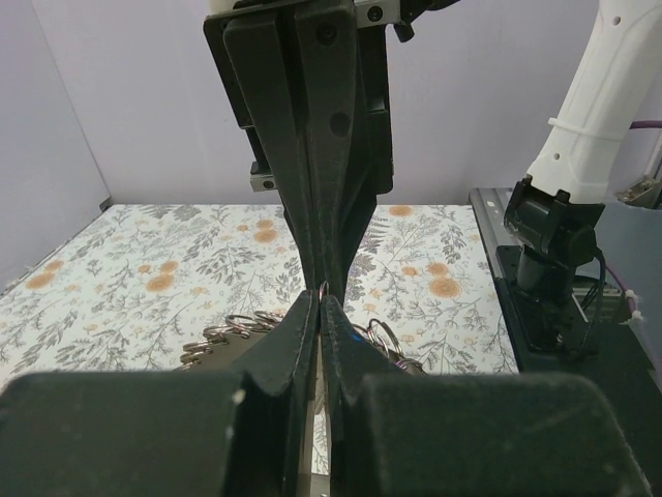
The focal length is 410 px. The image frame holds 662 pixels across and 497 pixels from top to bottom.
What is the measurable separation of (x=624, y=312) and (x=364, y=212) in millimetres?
434

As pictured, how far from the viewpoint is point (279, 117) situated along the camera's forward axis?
0.163 metres

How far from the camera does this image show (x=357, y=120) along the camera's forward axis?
0.594 feet

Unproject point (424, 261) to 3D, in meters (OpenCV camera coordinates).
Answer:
(0.147, 0.013, 0.588)

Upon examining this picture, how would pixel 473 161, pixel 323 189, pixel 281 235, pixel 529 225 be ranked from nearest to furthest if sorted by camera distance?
pixel 323 189
pixel 529 225
pixel 281 235
pixel 473 161

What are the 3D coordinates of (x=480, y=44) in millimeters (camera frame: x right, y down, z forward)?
(242, -319, 617)

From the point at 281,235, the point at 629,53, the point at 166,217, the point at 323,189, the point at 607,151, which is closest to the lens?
the point at 323,189

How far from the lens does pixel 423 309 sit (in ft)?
1.658

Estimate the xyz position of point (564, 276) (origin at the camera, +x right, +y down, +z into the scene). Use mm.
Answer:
(276, 28, 459)

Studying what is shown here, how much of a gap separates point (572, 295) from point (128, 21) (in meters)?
0.787

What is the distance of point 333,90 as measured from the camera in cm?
15.7

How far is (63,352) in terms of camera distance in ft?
1.619

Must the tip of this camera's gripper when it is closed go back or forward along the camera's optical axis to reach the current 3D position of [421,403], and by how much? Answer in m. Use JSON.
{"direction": "back", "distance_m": 0.115}

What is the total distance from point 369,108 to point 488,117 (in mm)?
575

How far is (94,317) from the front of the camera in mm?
544

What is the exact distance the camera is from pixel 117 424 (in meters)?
0.031

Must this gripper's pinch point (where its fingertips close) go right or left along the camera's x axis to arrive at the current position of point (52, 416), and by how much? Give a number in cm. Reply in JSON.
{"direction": "left", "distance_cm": 2.0}

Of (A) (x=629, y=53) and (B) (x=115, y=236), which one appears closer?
(A) (x=629, y=53)

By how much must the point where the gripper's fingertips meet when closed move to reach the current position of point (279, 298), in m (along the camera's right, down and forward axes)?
(-0.056, 0.044, 0.397)

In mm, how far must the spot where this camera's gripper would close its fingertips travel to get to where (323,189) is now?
46

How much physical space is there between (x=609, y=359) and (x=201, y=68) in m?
0.725

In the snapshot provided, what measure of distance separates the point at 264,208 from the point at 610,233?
1.877ft

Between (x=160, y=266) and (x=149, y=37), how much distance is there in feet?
1.279

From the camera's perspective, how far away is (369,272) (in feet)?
1.892

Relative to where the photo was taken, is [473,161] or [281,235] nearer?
[281,235]

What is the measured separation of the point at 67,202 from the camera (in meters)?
0.761

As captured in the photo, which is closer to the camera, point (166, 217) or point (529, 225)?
point (529, 225)
